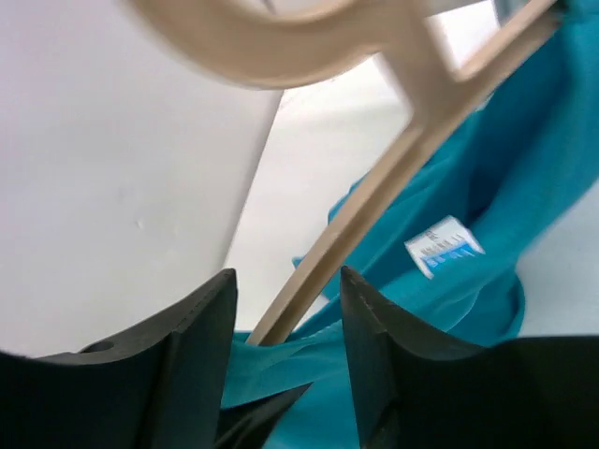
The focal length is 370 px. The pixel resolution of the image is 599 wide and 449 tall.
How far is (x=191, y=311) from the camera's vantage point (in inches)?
3.78

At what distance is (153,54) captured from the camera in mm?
525

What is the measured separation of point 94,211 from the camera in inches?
19.14

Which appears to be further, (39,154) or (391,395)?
(39,154)

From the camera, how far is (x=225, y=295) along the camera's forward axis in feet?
0.403

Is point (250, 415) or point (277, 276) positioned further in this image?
point (277, 276)

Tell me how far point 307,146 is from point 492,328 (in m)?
0.402

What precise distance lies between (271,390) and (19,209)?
419mm

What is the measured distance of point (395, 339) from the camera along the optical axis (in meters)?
0.075

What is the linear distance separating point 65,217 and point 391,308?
48.7 centimetres

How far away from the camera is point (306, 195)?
0.592 meters

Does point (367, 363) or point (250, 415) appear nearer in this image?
point (367, 363)

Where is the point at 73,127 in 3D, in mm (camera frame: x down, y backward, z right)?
(-125, -459, -286)

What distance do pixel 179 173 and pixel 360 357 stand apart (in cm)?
53.4

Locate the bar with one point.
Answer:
(285, 303)

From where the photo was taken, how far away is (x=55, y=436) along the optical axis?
0.046 m

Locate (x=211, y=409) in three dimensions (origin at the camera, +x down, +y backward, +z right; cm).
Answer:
(5.2, -10.4, -2.6)

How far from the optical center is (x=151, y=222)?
54.8cm
